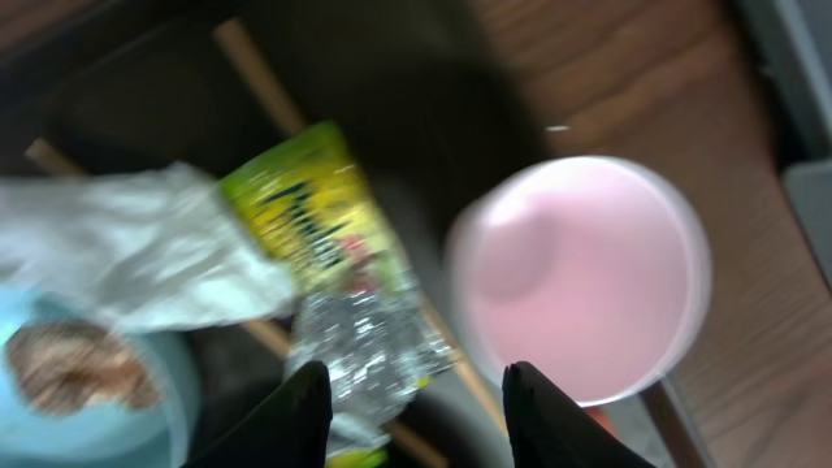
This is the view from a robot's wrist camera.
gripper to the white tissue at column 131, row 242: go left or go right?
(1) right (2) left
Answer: (2) left
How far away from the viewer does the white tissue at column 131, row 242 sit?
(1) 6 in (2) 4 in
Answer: (1) 6 in
